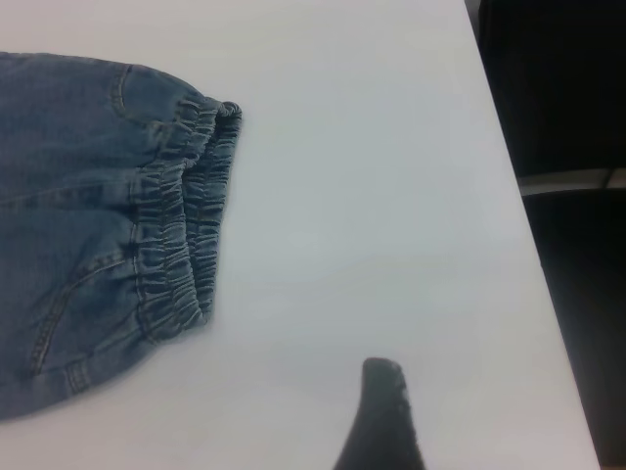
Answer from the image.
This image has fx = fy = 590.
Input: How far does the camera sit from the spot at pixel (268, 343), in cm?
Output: 42.5 centimetres.
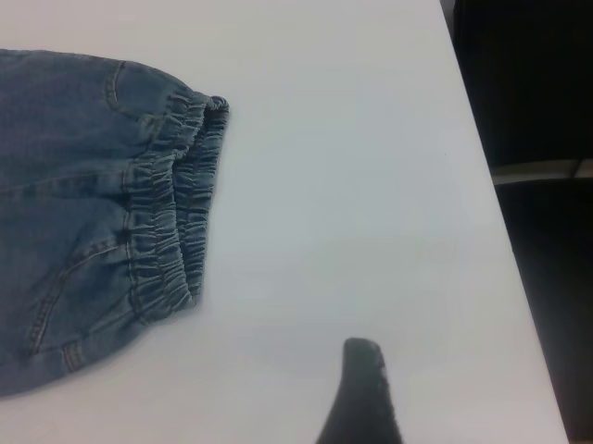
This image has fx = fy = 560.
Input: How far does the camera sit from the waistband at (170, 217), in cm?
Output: 46.4 centimetres.
